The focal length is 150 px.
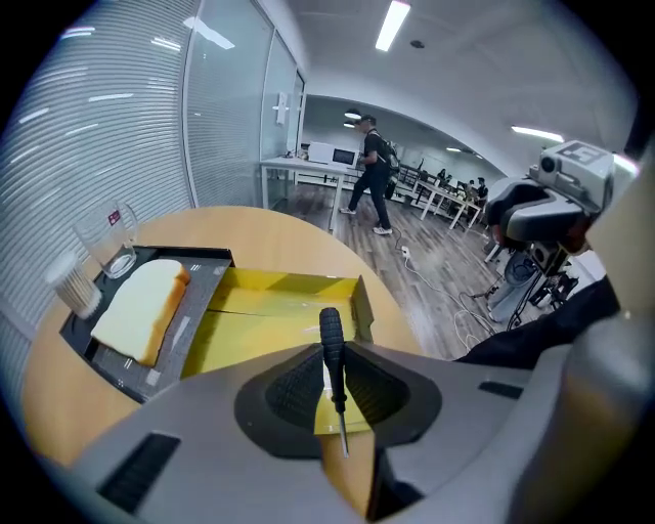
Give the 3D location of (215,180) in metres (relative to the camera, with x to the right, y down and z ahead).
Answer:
(-0.903, -0.653, 0.952)

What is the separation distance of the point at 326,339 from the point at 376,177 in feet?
7.150

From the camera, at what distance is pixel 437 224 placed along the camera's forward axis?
3048 mm

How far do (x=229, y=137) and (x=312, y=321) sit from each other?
5.126 feet

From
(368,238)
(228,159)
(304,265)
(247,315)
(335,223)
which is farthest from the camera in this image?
(335,223)

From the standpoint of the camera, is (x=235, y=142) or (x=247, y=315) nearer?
(x=247, y=315)

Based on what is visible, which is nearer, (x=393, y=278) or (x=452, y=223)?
(x=393, y=278)

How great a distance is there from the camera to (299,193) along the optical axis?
2.973 m

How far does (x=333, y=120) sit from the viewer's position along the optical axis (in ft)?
9.393

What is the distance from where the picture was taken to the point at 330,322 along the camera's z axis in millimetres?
114

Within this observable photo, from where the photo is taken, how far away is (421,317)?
3.753 feet

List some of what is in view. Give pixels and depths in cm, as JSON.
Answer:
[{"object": "screwdriver", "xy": [332, 349], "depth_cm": 10.5}]

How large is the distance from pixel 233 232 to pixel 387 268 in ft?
4.849

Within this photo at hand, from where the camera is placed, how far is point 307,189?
3.237 meters

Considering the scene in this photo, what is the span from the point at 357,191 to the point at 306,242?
2.243 meters

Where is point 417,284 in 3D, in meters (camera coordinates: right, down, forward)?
(0.880, 0.205, 1.454)

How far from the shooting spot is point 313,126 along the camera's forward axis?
2.979 meters

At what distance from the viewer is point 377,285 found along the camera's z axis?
0.306 meters
